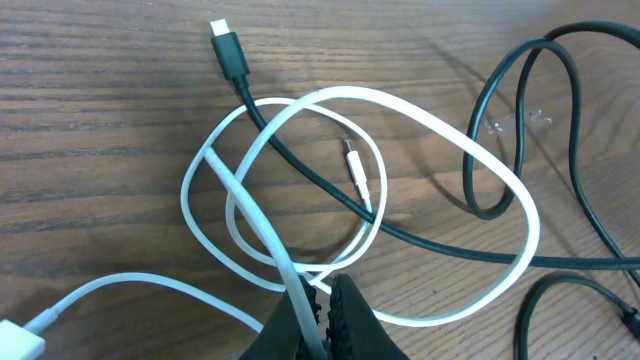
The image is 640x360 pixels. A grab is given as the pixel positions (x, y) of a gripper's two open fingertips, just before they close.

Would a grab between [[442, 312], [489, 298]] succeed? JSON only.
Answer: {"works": true}

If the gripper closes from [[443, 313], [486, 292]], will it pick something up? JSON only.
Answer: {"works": true}

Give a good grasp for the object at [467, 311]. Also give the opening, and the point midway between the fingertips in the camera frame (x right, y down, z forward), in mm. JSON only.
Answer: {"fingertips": [[376, 350], [482, 267]], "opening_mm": 81, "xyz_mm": [56, 62, 160]}

